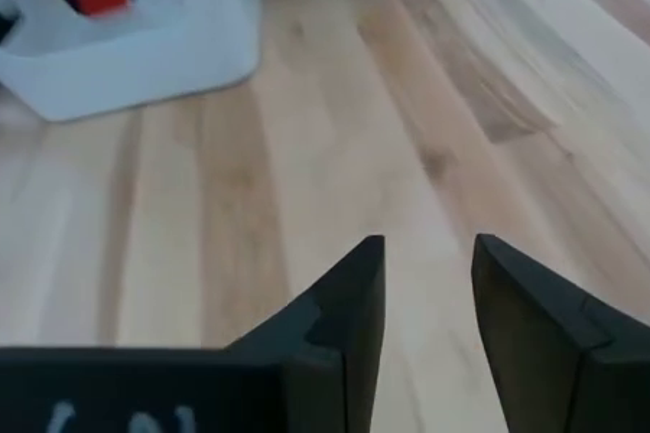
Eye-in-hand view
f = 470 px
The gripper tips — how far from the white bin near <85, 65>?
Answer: Roughly 329mm
